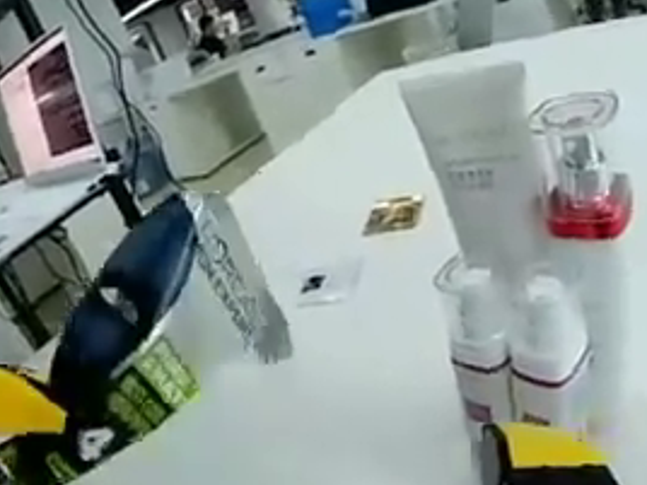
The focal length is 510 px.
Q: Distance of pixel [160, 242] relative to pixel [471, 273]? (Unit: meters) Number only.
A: 0.13
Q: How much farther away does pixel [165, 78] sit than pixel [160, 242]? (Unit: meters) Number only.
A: 3.51
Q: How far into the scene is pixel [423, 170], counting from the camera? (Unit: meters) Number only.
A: 0.63
